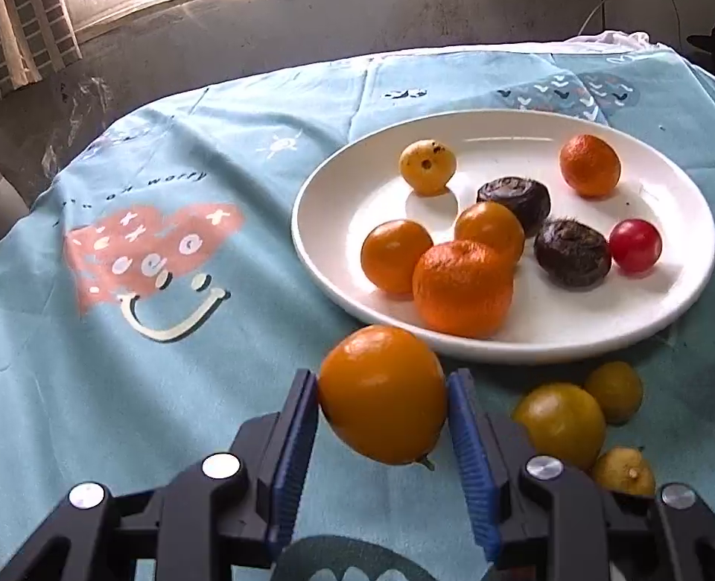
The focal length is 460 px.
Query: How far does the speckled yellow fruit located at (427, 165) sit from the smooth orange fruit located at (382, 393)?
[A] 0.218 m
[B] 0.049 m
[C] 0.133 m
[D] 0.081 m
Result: A
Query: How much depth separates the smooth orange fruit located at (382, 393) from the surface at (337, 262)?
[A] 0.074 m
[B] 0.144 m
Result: B
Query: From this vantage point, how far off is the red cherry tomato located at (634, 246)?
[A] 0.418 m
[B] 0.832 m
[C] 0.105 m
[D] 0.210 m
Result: D
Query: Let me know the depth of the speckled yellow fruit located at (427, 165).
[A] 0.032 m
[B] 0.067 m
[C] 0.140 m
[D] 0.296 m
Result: D
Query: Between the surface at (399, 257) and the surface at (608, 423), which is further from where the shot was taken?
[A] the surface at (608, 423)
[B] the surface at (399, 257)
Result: B
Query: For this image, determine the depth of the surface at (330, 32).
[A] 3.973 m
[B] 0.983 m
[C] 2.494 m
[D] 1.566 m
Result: B
